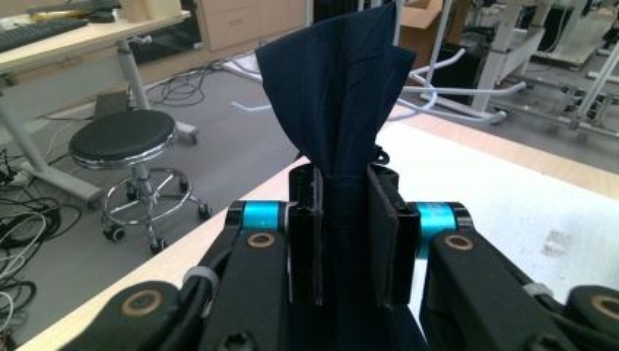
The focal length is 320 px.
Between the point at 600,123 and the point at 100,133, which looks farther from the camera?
the point at 600,123

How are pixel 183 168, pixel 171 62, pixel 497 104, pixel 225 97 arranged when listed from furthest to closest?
pixel 171 62 > pixel 225 97 > pixel 497 104 > pixel 183 168

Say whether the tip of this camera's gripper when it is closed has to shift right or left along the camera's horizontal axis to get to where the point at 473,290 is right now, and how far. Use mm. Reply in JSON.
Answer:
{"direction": "right", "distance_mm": 19}

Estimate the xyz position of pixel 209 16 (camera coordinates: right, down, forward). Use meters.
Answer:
(-0.806, -1.271, 2.533)

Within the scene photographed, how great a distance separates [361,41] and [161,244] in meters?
1.25

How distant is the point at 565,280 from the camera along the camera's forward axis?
0.34 meters

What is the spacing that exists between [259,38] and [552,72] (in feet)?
8.00

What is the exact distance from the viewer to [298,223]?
8.1 centimetres

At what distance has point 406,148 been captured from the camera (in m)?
0.54

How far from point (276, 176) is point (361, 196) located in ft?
1.41

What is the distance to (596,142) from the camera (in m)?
1.73

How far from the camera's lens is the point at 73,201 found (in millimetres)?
1373

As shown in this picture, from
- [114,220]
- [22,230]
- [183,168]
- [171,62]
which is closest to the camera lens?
[114,220]

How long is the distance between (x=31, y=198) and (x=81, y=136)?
67.8 cm

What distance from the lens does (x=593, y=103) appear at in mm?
1847

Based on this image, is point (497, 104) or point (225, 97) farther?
point (225, 97)

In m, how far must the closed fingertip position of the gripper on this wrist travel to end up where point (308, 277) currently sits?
0.04

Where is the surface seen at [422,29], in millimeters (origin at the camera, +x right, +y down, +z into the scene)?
(687, -884, 1920)

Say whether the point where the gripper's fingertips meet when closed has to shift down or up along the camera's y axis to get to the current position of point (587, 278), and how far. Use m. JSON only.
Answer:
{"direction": "down", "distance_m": 0.105}

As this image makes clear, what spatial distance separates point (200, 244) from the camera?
403mm

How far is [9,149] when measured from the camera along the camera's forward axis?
5.263ft

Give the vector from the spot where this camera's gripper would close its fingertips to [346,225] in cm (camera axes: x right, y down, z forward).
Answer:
(0.1, 0.7, -2.4)

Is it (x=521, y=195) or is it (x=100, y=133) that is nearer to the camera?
(x=521, y=195)

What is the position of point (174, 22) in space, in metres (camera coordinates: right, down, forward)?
(-0.572, -0.644, 1.330)

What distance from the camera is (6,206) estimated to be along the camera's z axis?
1336 mm

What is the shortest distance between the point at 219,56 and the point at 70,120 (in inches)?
49.74

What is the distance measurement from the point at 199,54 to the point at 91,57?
4.015 ft
